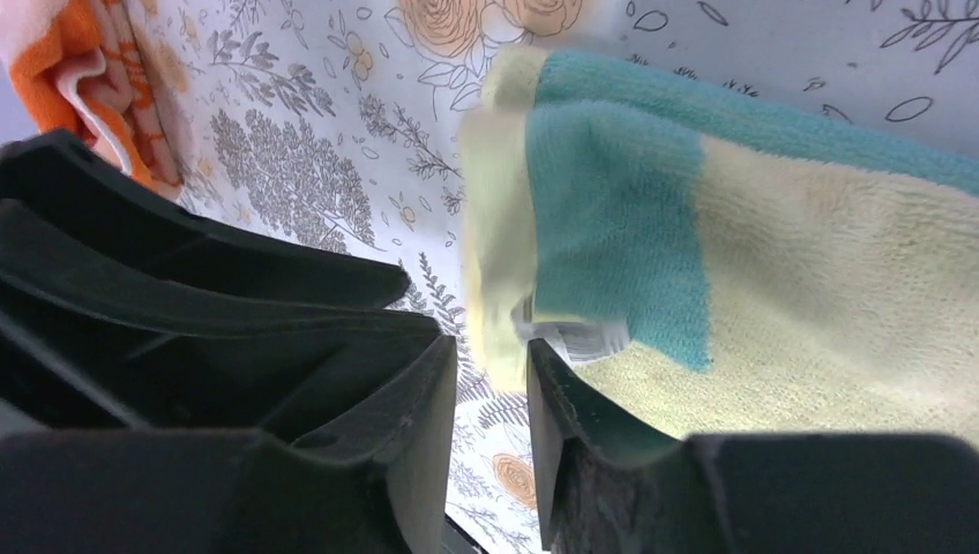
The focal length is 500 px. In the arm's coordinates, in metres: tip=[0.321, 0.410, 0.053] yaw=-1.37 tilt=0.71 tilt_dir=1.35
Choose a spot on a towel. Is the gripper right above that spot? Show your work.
Towel: pixel (69, 54)
Where the gripper would land: (510, 325)
Error right in the image ≈ -0.340 m
Error up in the image ≈ 0.042 m
Image right, in the arm's axes = (cos(yaw), sin(yaw)) = (cos(-1.37), sin(-1.37)) = (0.199, -0.980)
Image up, in the arm's axes = (-sin(yaw), cos(yaw)) = (0.980, 0.199)
Move = error right · image right + error up · image up = -0.340 · (0.199, -0.980) + 0.042 · (0.980, 0.199) = (-0.027, 0.342) m
Target = tip + move = (0.321, 0.410) + (-0.027, 0.342) = (0.294, 0.752) m
Distance to move = √((-0.027)² + 0.342²) = 0.343 m
Lined up (within 0.02 m)? 0.343 ≥ 0.02, so no
